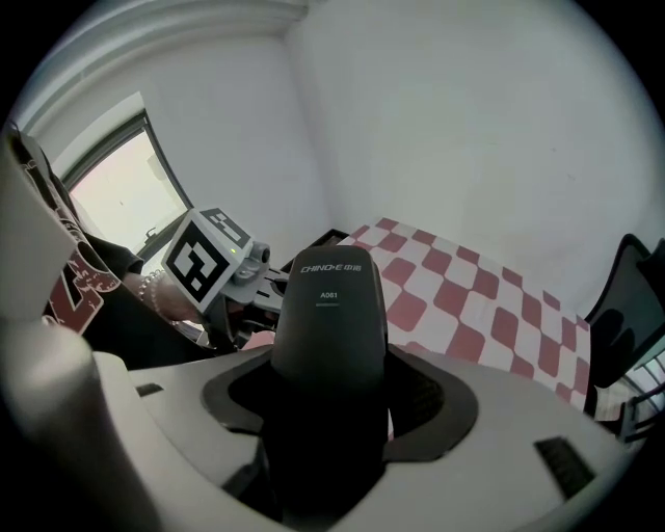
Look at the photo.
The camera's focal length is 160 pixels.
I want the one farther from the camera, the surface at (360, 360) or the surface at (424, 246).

surface at (424, 246)

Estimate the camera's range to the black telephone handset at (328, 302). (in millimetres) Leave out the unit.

90

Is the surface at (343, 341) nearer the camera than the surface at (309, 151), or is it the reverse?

surface at (343, 341)

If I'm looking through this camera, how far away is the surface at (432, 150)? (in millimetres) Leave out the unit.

638

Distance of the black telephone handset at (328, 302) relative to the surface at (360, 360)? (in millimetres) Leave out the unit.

35

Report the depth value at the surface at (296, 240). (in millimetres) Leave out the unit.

1482

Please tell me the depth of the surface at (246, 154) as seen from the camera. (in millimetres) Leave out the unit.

857

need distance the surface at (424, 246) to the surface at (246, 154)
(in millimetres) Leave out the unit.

1195

